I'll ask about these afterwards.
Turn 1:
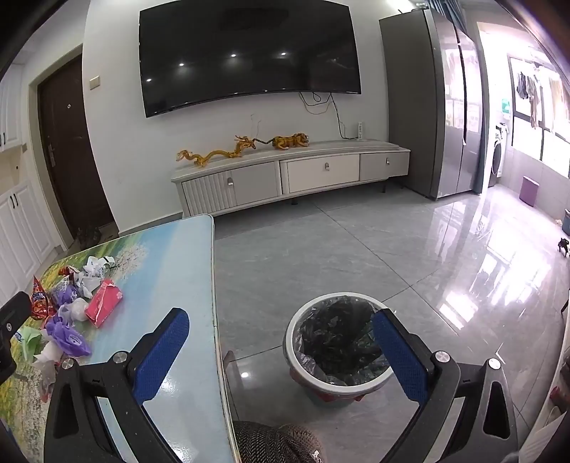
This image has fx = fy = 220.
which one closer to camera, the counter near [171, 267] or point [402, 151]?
The counter near [171, 267]
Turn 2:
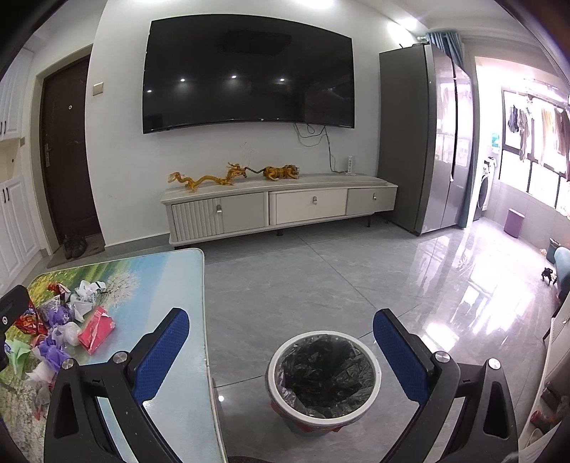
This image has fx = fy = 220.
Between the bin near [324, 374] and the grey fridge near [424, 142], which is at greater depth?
The grey fridge
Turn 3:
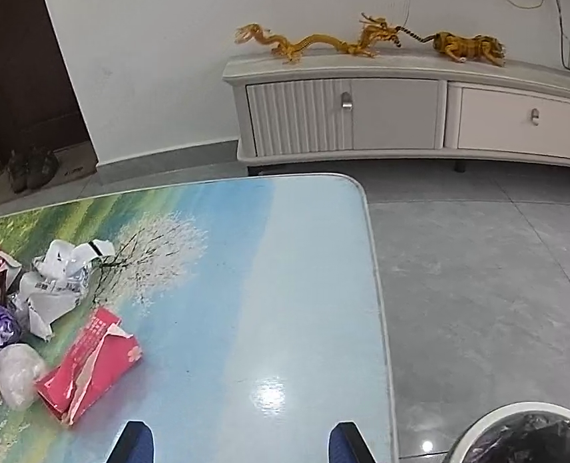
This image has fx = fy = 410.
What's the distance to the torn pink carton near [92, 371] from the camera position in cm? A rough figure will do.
20 cm
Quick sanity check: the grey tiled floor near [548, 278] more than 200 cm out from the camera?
No
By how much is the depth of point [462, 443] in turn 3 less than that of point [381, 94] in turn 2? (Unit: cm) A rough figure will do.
116 cm
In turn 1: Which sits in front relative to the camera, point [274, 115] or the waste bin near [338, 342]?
The waste bin near [338, 342]
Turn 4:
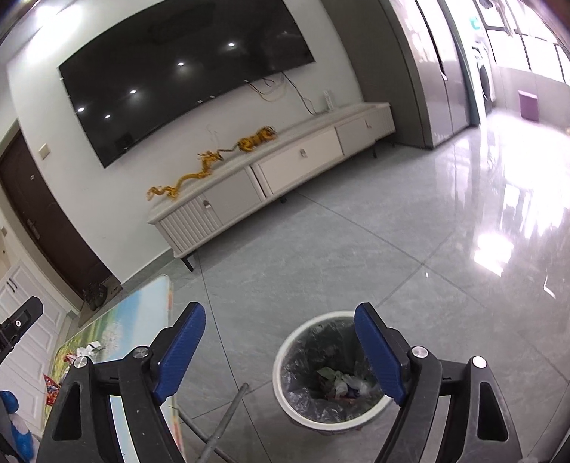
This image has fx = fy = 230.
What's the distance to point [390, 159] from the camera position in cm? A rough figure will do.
150 cm
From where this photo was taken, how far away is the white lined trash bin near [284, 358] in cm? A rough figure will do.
42 cm
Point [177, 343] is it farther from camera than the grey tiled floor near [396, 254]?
No
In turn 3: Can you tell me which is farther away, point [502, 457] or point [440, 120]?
Point [440, 120]
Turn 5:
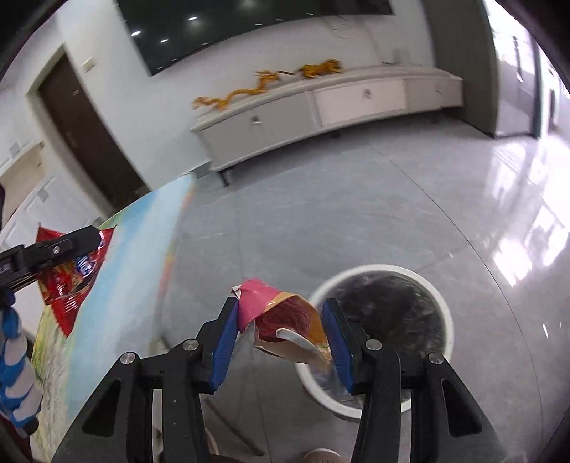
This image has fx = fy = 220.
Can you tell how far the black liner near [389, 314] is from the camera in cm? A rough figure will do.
36 cm
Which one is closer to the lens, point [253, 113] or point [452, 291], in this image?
Point [452, 291]
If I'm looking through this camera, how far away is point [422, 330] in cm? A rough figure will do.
29 cm
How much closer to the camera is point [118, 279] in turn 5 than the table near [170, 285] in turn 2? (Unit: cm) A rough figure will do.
13 cm
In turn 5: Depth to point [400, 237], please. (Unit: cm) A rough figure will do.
67 cm
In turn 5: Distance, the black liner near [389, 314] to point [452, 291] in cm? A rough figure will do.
34 cm
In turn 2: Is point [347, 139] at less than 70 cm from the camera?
No
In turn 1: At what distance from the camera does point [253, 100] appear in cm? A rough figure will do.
122 cm
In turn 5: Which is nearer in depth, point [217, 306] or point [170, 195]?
Point [170, 195]
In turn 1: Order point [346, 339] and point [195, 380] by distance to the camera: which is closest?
Point [195, 380]
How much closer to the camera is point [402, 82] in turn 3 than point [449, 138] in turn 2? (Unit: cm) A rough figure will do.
18 cm
